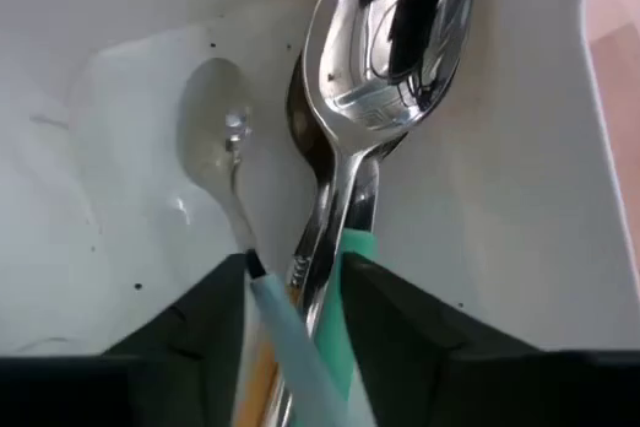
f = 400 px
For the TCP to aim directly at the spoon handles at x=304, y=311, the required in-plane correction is 0.001 m to the right and 0.010 m down.
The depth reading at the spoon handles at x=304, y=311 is 0.112 m.
